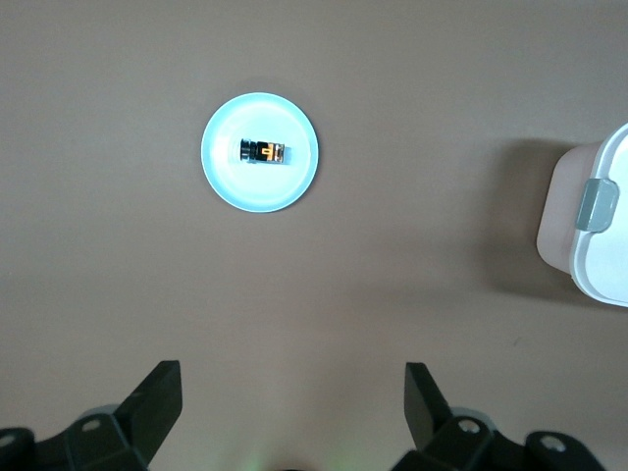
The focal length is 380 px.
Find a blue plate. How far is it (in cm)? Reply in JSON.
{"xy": [260, 186], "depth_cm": 61.6}
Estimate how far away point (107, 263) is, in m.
0.65
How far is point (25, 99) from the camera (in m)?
0.61
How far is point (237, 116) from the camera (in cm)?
59.8
